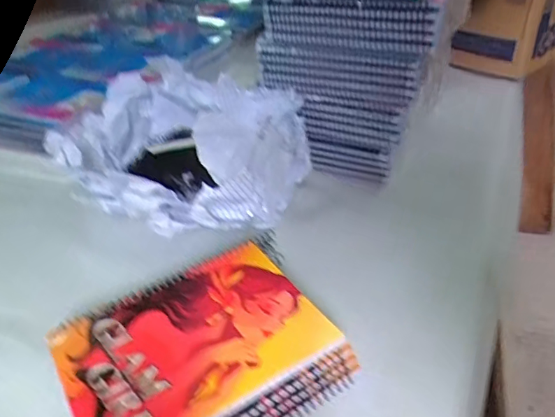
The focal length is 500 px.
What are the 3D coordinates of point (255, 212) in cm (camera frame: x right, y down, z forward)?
(-2.4, 0.4, 52.9)

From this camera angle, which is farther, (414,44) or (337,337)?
(414,44)

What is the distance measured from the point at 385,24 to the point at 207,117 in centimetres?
20.8

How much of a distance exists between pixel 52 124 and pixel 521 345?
1.27m

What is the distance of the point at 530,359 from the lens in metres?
1.34

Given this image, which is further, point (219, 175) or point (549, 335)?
point (549, 335)

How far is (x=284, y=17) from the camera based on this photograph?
56.7 centimetres

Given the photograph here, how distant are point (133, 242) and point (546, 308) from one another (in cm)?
127.1

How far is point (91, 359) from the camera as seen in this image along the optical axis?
0.38 meters

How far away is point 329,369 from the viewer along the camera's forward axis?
379 millimetres

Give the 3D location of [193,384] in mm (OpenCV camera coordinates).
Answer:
(-62, 128, 362)

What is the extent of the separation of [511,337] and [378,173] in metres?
0.98

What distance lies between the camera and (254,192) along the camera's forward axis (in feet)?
1.71

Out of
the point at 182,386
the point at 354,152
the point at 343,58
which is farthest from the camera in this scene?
the point at 354,152

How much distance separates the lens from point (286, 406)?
1.194ft

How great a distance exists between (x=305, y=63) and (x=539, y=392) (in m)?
1.12

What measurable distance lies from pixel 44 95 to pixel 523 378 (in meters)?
1.28

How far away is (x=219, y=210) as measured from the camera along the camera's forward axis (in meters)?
0.53

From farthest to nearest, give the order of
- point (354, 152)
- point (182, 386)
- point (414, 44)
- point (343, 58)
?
point (354, 152)
point (343, 58)
point (414, 44)
point (182, 386)

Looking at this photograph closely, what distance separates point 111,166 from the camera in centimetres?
64.3

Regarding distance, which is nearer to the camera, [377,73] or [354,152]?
[377,73]

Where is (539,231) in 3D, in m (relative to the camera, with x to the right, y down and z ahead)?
(0.846, 0.076, 1.597)

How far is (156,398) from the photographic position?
352mm
